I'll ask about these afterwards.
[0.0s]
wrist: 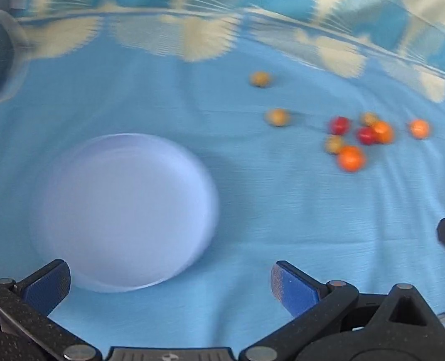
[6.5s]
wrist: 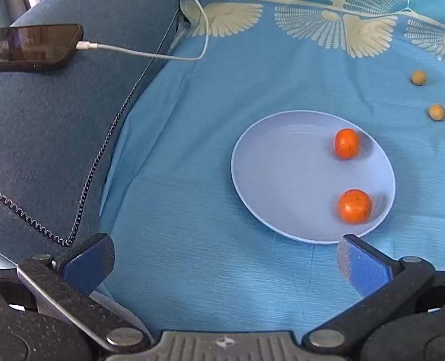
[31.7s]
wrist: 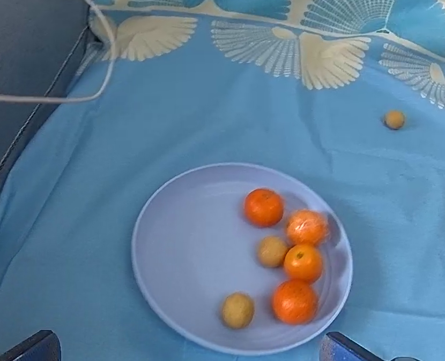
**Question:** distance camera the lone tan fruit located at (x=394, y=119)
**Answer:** Approx. 50.8cm.

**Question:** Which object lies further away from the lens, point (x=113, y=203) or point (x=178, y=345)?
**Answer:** Point (x=113, y=203).

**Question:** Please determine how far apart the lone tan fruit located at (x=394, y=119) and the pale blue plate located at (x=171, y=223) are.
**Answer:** Approx. 33.9cm.

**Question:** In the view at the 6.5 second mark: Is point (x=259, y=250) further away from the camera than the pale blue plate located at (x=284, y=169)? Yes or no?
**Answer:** No.

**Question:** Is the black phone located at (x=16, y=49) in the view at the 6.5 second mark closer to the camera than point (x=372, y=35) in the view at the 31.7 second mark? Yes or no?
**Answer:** Yes.

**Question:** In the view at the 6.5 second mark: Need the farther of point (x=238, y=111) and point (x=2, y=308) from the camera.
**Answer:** Point (x=238, y=111).

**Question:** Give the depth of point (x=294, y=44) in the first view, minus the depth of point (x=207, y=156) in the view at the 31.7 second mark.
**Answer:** 13.3cm.

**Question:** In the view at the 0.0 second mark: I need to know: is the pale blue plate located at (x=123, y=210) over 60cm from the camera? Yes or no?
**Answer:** No.

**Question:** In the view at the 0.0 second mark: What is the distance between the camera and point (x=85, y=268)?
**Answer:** Approx. 28.5cm.

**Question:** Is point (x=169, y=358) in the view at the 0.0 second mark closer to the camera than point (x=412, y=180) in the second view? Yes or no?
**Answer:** Yes.

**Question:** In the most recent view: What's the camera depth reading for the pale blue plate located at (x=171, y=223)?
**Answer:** Approx. 37.0cm.

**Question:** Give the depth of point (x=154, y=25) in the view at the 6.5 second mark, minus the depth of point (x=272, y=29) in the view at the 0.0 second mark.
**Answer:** -7.5cm.

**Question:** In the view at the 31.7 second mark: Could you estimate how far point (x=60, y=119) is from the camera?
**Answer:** Approx. 45.1cm.

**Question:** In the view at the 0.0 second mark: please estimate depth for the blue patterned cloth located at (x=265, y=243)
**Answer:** Approx. 34.7cm.

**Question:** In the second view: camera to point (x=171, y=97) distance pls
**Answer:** Approx. 49.6cm.

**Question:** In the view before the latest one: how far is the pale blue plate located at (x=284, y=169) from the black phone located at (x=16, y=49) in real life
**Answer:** Approx. 34.3cm.

